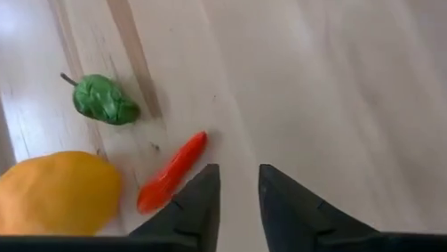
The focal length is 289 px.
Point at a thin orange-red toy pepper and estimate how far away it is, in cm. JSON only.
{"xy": [170, 172], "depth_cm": 15.6}
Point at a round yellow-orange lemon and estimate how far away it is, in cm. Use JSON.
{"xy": [48, 194], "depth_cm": 12.9}
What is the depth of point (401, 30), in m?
0.131
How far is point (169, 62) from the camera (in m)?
0.165
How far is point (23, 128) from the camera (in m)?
0.195
